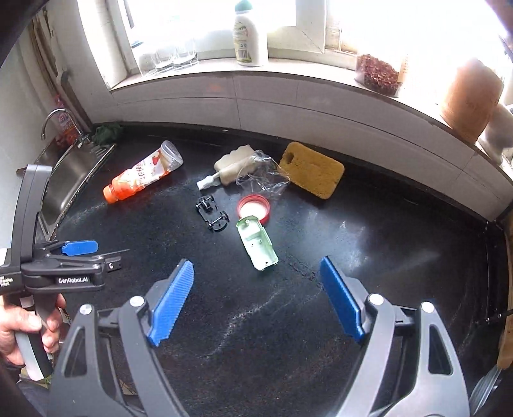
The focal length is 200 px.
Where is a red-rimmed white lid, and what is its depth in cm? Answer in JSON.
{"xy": [253, 204], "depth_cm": 32.4}
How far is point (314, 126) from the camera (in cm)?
31.0
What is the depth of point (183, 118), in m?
0.41
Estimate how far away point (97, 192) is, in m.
0.39
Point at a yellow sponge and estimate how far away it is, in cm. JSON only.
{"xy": [310, 170], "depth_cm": 31.0}
